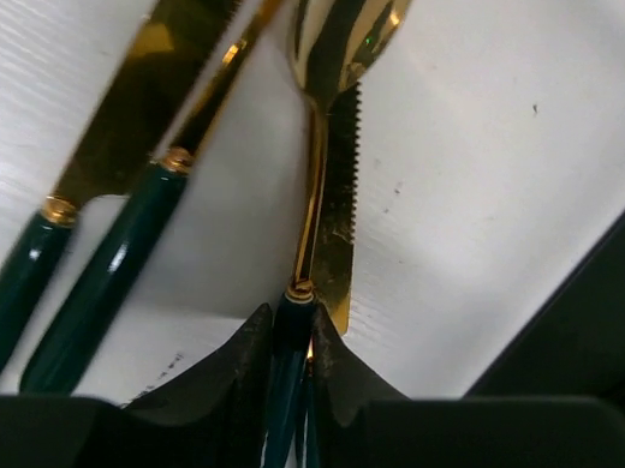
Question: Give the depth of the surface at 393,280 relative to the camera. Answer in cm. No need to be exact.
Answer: roughly 16 centimeters

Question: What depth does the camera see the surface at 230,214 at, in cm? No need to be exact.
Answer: roughly 13 centimeters

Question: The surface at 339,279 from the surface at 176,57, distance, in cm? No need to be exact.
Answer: roughly 8 centimeters

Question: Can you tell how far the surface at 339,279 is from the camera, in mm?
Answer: roughly 146 millimeters

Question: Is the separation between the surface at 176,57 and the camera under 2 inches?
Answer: no

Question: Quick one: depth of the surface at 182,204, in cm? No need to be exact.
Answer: roughly 13 centimeters

